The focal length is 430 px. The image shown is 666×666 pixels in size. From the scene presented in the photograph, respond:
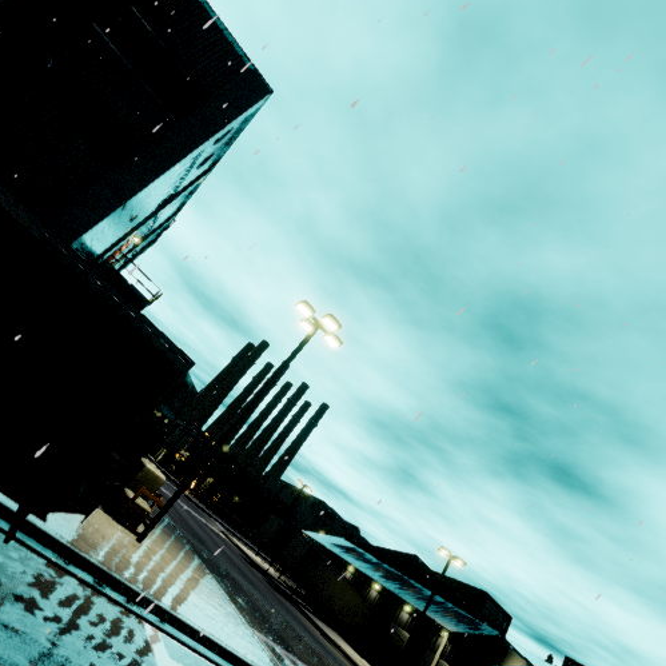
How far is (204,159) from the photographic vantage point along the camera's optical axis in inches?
783

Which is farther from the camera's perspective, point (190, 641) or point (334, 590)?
point (334, 590)

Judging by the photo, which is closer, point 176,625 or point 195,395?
point 195,395

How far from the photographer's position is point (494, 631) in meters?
36.3

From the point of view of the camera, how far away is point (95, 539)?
1020 centimetres

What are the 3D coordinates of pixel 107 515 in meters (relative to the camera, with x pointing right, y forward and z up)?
(-7.18, 13.36, -5.78)

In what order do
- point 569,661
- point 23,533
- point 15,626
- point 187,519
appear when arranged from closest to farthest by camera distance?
point 15,626, point 23,533, point 187,519, point 569,661

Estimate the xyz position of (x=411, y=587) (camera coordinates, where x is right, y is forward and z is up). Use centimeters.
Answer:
(769, 4208, -2504)

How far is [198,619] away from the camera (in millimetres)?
10493

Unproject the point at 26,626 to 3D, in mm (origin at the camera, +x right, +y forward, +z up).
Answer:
(-4127, 5616, -3931)

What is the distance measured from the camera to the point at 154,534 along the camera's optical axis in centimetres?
1627

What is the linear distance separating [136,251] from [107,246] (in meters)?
12.7

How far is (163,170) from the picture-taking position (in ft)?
46.9

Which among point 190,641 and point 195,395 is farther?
point 190,641

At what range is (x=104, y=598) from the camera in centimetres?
831

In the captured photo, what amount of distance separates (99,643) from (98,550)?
3.45 meters

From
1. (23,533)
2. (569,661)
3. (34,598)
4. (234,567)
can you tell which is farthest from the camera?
(569,661)

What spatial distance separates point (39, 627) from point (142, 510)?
334 inches

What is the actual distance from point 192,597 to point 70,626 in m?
6.42

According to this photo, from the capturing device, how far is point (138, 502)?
1401 cm

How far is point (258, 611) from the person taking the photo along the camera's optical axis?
1972cm

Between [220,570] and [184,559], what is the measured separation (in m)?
7.64

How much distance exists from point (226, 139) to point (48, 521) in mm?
17008
